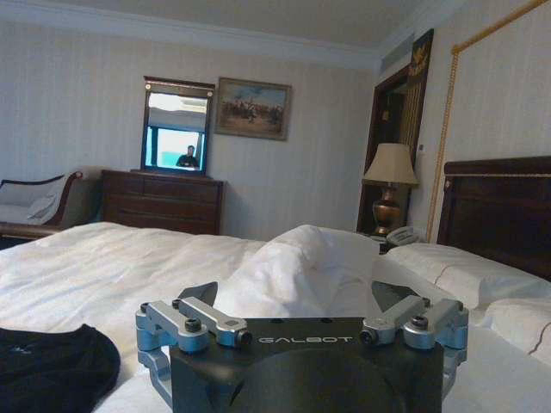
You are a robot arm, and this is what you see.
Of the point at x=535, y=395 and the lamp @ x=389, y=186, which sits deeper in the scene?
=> lamp @ x=389, y=186
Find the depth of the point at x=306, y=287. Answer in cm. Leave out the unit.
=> 42.9
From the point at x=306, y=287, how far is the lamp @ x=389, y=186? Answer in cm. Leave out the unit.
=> 227.0
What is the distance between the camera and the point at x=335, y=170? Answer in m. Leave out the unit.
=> 3.768
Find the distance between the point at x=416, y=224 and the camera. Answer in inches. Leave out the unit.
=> 99.7
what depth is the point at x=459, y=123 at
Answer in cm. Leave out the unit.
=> 213.1
